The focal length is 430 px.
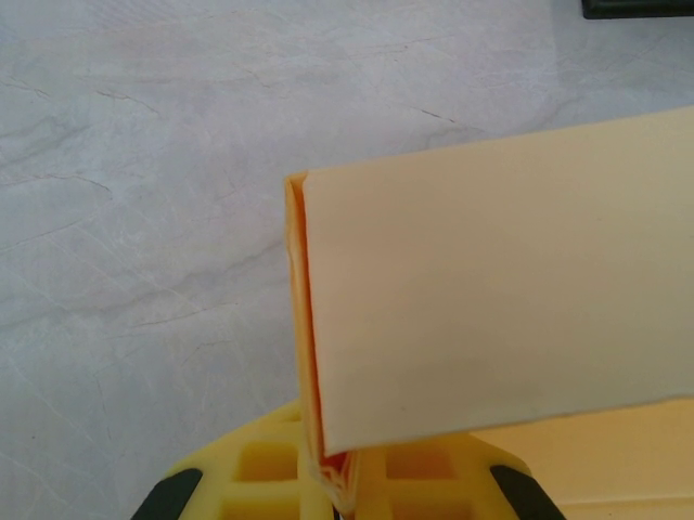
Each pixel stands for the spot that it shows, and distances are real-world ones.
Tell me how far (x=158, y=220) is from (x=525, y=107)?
0.178 meters

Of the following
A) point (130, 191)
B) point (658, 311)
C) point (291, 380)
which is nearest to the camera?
point (658, 311)

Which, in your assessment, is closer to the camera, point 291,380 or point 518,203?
point 518,203

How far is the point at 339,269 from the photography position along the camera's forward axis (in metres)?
0.063

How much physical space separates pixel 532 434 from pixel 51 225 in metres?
0.222

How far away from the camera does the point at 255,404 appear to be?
0.483ft

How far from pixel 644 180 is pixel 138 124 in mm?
237

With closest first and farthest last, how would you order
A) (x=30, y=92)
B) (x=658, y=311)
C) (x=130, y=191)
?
1. (x=658, y=311)
2. (x=130, y=191)
3. (x=30, y=92)

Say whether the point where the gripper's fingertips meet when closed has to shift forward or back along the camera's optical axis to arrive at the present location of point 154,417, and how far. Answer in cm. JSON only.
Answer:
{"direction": "forward", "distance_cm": 5.7}

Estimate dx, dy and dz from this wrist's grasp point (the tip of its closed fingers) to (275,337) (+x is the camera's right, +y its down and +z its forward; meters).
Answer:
(-0.025, -0.007, 0.066)

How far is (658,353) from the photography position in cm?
5.5

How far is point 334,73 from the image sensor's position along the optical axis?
0.229 meters

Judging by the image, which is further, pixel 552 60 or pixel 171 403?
pixel 552 60

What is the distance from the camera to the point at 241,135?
21.4 centimetres

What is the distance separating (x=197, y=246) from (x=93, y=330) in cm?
5.3

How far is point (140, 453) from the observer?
144 mm

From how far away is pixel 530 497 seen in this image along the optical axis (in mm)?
54

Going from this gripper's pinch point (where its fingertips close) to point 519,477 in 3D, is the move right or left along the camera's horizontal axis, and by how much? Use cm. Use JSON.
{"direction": "right", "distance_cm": 2.4}

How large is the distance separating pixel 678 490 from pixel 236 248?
0.166 m

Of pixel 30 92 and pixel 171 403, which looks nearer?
pixel 171 403

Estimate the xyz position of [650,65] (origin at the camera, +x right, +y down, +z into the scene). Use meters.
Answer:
(0.146, -0.093, 0.199)

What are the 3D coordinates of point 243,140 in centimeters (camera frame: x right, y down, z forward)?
(-4.9, -6.1, 21.3)

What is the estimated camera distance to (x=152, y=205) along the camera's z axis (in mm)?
200

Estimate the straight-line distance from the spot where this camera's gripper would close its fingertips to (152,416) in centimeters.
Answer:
9.1

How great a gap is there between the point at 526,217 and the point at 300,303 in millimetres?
36

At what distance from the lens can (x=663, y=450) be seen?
12.2cm

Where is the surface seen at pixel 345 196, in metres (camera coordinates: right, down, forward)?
(0.001, -0.010, 0.068)
